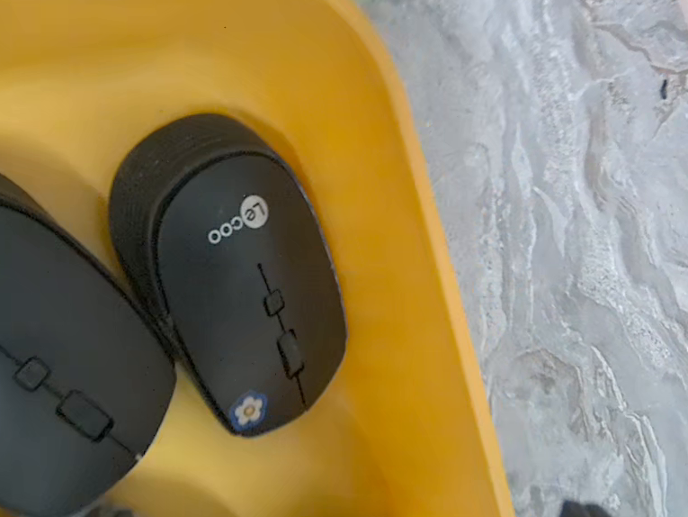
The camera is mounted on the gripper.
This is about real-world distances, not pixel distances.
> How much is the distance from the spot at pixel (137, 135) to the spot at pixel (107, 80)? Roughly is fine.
2 centimeters
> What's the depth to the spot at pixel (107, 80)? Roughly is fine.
18 centimeters
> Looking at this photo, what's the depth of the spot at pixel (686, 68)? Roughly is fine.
36 centimeters
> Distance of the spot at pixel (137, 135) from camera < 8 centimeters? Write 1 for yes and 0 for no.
0
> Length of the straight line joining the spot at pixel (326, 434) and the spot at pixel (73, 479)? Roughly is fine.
10 centimeters
